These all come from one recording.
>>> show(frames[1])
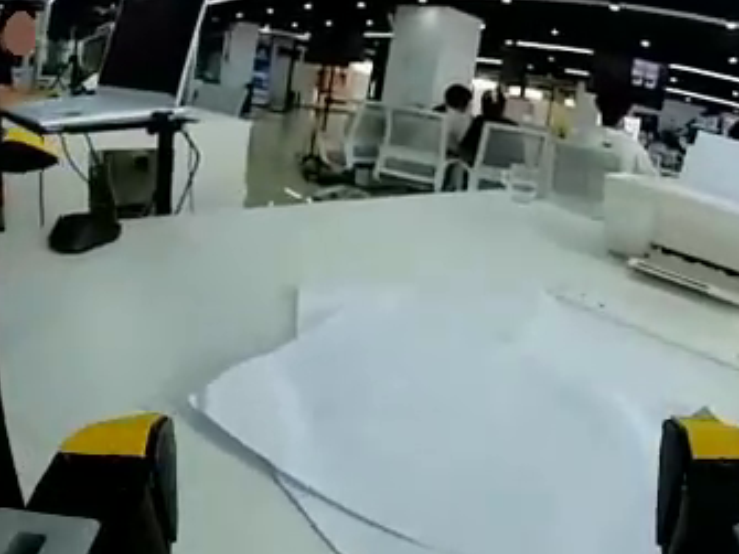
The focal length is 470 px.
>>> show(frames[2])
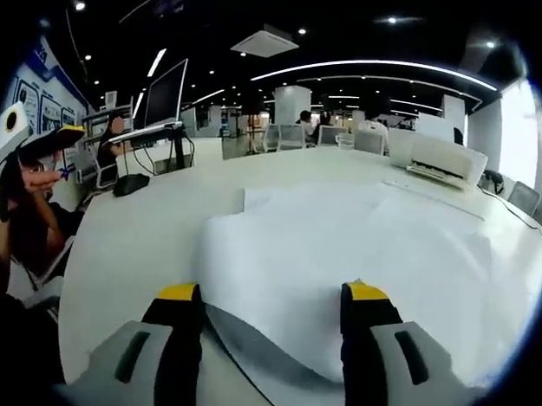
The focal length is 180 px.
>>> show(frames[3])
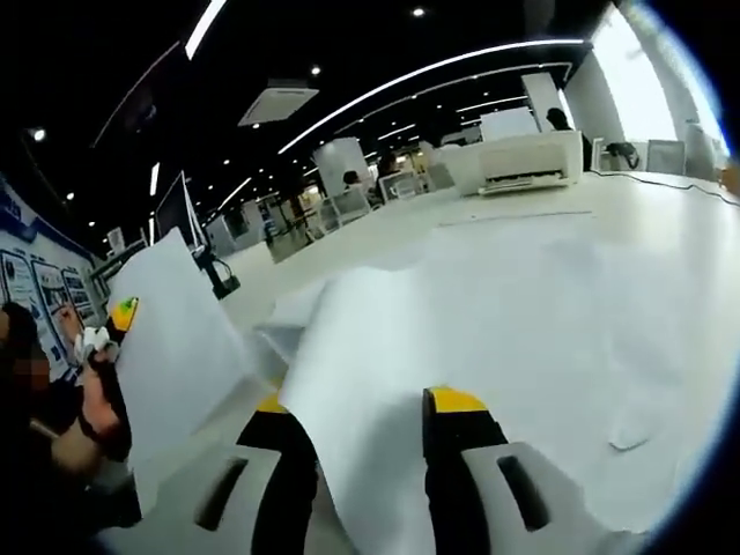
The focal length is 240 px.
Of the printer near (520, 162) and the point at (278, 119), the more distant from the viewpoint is the point at (278, 119).
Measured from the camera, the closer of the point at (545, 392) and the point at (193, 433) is the point at (545, 392).
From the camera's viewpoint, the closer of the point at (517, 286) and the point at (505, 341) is the point at (505, 341).
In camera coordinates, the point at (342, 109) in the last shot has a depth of 363.5 centimeters.
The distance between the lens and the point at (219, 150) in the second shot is 192.4 centimeters.
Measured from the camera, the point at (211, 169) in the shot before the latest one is 45.5 centimeters away.
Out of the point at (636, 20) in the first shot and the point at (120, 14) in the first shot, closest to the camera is the point at (120, 14) in the first shot.
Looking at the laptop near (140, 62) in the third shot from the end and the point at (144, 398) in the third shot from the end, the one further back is the laptop near (140, 62) in the third shot from the end.
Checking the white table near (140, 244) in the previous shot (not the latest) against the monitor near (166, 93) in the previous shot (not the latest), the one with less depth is the white table.
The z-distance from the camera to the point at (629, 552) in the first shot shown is 19.2 centimeters.
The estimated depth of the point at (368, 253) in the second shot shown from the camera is 14.8 centimeters.
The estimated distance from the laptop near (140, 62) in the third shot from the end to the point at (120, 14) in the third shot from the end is 19.1 centimeters.
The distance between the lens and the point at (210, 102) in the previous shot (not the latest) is 448.9 centimeters.
